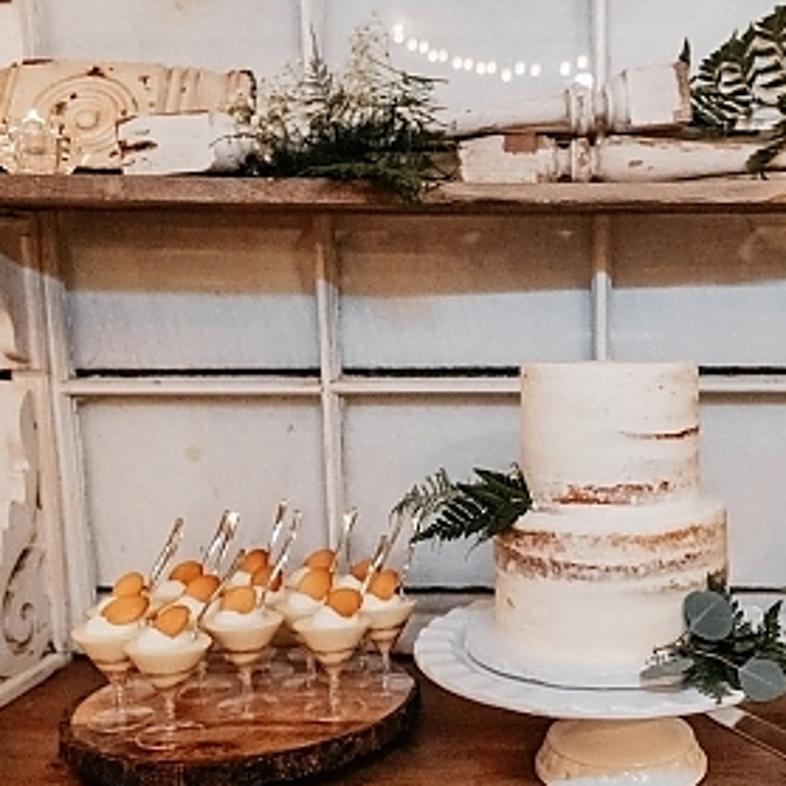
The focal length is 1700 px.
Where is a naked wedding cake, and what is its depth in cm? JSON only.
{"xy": [604, 522], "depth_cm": 139.3}
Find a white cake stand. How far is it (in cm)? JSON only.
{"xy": [581, 722], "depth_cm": 143.7}
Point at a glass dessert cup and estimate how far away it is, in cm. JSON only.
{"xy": [167, 685], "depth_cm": 146.0}
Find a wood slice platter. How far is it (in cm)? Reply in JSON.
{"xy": [238, 747], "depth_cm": 142.2}
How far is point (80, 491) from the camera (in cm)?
175.5
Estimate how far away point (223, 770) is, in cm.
139.8
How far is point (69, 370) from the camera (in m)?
1.734
